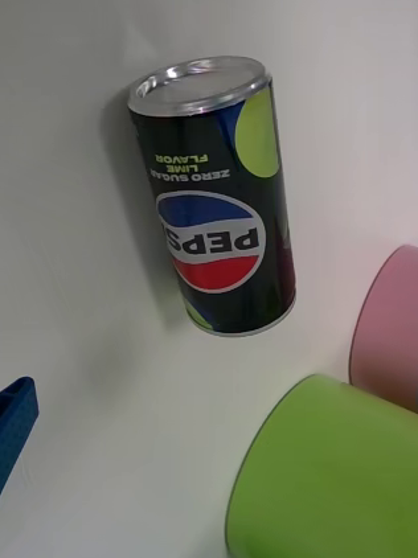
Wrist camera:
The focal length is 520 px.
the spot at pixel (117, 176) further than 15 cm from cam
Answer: yes
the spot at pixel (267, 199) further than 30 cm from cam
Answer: no
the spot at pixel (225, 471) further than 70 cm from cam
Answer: no
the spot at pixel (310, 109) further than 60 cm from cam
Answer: no
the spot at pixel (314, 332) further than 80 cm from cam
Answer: no
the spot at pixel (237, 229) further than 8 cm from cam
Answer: yes
